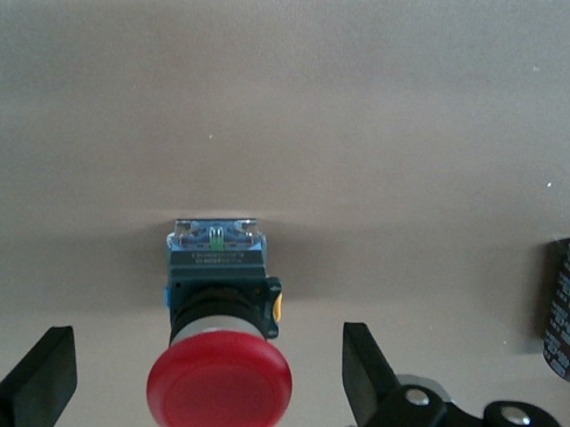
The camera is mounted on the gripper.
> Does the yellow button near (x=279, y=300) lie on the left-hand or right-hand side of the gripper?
For the yellow button near (x=279, y=300), it's right.
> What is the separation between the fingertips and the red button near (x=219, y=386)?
Something like 0.053 m.
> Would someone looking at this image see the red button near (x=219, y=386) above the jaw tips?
No.
